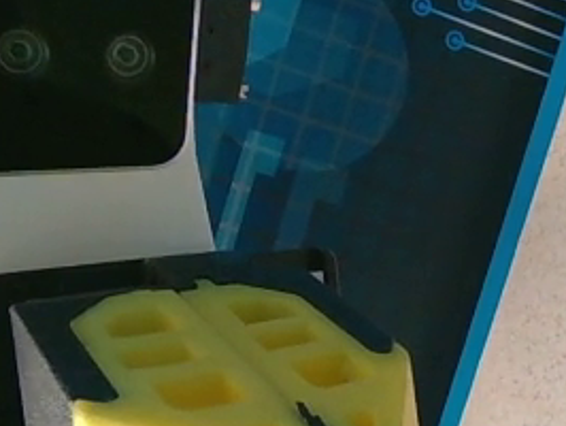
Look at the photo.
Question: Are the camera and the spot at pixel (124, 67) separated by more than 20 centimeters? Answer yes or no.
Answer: no

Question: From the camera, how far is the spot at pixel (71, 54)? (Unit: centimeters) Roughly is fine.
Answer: 15 centimeters

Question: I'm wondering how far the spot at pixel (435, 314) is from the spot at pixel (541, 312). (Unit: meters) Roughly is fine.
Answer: 0.18 meters

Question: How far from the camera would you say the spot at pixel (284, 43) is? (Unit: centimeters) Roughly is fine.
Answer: 76 centimeters

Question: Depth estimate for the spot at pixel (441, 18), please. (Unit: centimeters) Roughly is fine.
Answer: 76 centimeters

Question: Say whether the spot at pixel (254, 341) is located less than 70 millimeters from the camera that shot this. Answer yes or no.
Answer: no

